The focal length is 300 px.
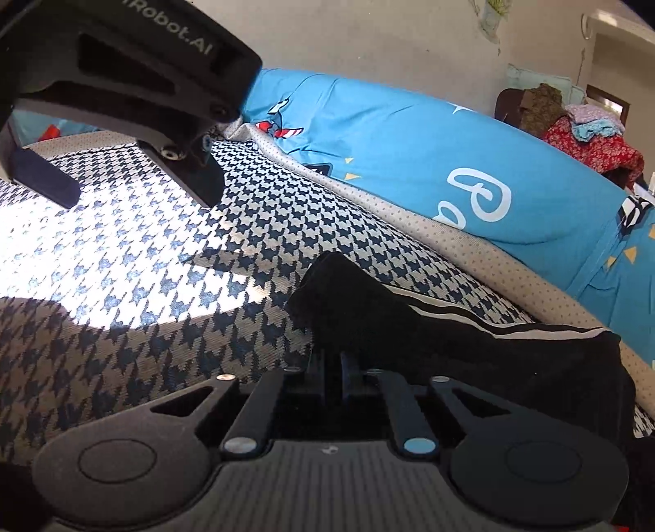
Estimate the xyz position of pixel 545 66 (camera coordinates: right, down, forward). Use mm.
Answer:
(1294, -1301, 1114)

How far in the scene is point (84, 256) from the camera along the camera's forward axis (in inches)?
7.38

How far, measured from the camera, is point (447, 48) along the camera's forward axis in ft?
2.69

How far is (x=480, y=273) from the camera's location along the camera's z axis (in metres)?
0.28

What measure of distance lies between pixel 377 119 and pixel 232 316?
33.7 centimetres

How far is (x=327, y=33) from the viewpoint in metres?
0.63

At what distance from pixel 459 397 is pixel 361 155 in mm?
365

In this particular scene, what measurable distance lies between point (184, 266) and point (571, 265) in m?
0.35

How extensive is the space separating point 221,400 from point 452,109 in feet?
1.33

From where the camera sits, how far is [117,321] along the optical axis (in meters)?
0.16

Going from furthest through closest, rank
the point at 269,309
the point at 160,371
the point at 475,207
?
the point at 475,207 → the point at 269,309 → the point at 160,371

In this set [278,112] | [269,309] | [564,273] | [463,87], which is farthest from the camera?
[463,87]

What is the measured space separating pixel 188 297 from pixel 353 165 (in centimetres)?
28.4

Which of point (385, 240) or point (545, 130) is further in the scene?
point (545, 130)

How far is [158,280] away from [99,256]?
6.7cm

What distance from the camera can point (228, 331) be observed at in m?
0.17

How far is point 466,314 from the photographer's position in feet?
0.69

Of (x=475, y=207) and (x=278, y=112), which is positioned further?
(x=278, y=112)

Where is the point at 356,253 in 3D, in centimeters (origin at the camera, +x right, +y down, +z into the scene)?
(2.4, -2.8, 27.3)

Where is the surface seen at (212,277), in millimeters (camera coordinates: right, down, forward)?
(-84, -5, 209)

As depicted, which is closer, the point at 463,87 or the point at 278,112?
the point at 278,112

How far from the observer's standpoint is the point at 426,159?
1.085 ft

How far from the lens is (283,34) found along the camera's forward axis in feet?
1.91
